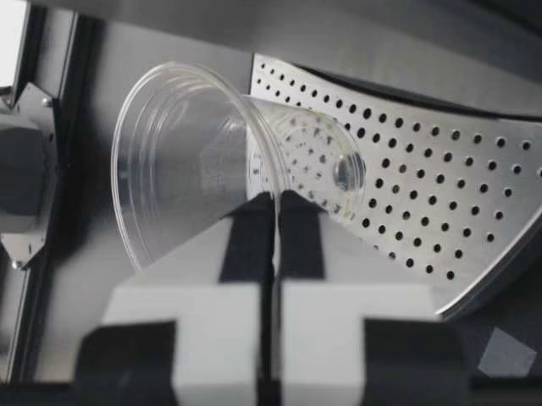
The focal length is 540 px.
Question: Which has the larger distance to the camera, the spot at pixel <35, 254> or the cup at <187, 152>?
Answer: Looks like the spot at pixel <35, 254>.

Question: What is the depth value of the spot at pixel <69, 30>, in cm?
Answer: About 56.4cm from the camera.

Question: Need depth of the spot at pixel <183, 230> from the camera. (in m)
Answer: It's roughly 0.205m from the lens.

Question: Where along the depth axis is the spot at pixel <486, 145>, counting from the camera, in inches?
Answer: I'd say 7.7in.

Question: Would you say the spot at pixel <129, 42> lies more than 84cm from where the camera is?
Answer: no

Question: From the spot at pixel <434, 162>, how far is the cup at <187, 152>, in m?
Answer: About 0.096m apart.

